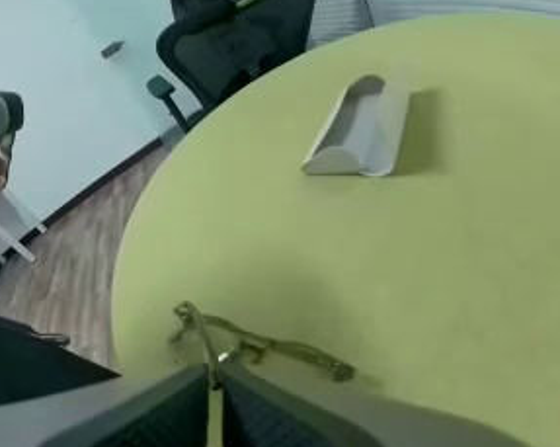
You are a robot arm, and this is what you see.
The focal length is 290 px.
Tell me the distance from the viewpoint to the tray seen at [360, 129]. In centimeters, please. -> 32.8 cm
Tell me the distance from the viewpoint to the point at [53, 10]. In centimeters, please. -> 157.6 cm
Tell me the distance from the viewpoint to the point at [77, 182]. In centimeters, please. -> 232.6 cm
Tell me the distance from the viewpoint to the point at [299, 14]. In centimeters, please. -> 76.6 cm
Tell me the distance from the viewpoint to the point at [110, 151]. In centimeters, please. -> 235.0 cm
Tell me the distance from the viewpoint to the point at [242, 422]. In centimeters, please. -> 8.9 cm
